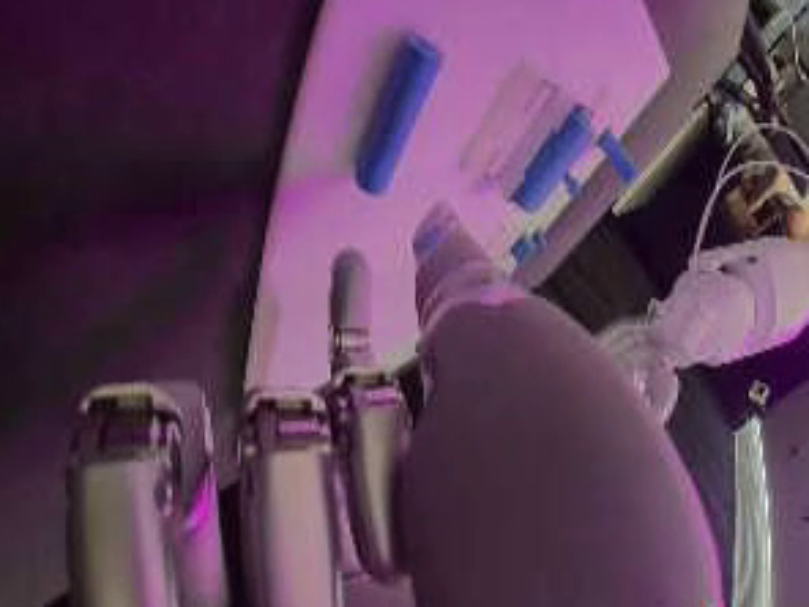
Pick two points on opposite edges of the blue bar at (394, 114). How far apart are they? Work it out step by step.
Actual size ~ 4.9 cm
Edge pixels: (363, 191), (425, 39)
Size in the image = sqrt((425 - 363)**2 + (191 - 39)**2) = 164 px
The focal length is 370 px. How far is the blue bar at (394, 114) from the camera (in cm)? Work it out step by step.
Distance from the camera = focal length * actual size / size in the image = 370 * 4.9 / 164 = 11.1 cm
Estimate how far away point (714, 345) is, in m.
0.34
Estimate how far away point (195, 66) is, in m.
0.07
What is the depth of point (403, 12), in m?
0.10
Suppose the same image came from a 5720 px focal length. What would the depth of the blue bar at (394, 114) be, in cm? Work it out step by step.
Distance from the camera = focal length * actual size / size in the image = 5720 * 4.9 / 164 = 170.9 cm
